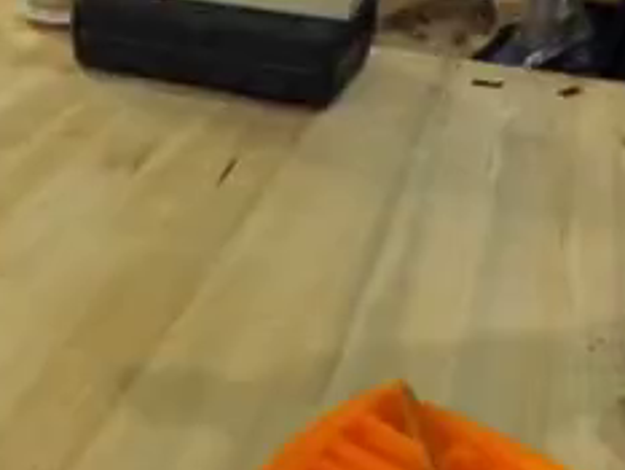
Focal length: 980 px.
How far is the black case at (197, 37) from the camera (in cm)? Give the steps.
Physical span ≈ 24.6 cm
Opposite edges: (73, 27), (365, 52)
Span in the image = √((365 - 73)² + (52 - 27)²) = 293 px
Distance from the camera = focal length · physical span / span in the image = 980 · 24.6 / 293 = 82.3 cm
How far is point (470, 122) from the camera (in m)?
0.79
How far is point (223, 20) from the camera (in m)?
0.79
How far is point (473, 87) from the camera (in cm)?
85.4
